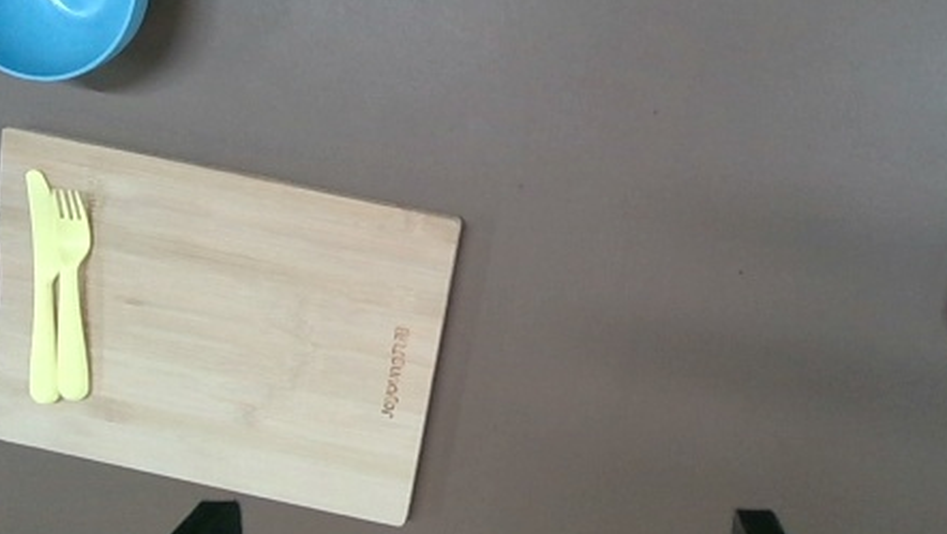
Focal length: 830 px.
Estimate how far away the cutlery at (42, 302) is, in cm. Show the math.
Actual size ≈ 16.6 cm
Edge pixels: (40, 174), (45, 401)
Size in pixels = sqrt((45 - 40)^2 + (401 - 174)^2) = 227 px
Depth = focal length * actual size / size in pixels = 830 * 16.6 / 227 = 60.7 cm
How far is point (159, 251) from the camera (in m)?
0.584
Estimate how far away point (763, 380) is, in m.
0.596
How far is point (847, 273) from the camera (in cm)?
58.0
